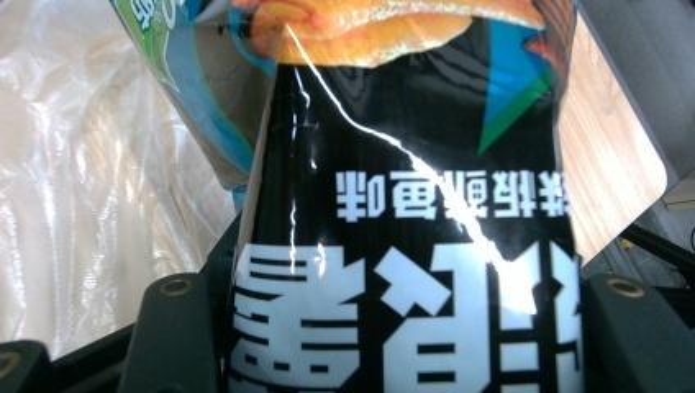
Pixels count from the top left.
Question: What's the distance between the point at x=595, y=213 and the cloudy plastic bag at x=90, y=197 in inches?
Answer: 14 inches

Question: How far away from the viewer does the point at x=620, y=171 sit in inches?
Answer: 13 inches

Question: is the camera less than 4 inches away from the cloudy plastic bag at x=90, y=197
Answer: no

